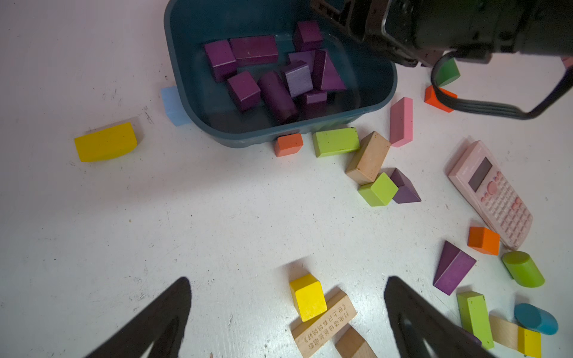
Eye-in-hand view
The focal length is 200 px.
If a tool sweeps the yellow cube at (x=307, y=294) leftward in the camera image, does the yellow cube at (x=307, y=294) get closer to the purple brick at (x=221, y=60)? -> Yes
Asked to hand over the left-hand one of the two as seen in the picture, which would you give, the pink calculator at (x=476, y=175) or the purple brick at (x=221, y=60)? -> The purple brick
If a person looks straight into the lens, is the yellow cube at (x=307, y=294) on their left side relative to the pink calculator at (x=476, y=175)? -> No
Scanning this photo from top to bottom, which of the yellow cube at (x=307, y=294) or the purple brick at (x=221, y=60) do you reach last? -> The yellow cube
